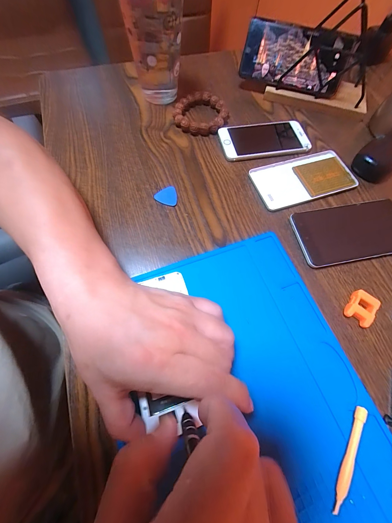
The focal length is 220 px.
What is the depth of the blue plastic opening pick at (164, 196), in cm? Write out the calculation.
Edge pixels: (153, 196), (177, 196)
True span ≈ 3.2 cm
Span in the image = 177 − 153 = 24 px
Depth = focal length × true span ÷ span in the image = 220 × 3.2 ÷ 24 = 29.3 cm
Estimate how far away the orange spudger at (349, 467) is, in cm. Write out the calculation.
Edge pixels: (362, 406), (335, 515)
True span ≈ 9.6 cm
Span in the image = √((362 − 335)² + (515 − 406)²) = 112 px
Depth = focal length × true span ÷ span in the image = 220 × 9.6 ÷ 112 = 18.9 cm
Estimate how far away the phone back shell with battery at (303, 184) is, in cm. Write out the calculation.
Edge pixels: (257, 192), (347, 167)
True span ≈ 13.3 cm
Span in the image = √((347 − 257)² + (192 − 167)²) = 93 px
Depth = focal length × true span ÷ span in the image = 220 × 13.3 ÷ 93 = 31.5 cm
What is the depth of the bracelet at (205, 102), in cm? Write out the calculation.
Edge pixels: (172, 115), (229, 115)
True span ≈ 9.0 cm
Span in the image = 229 − 172 = 57 px
Depth = focal length × true span ÷ span in the image = 220 × 9.0 ÷ 57 = 34.7 cm
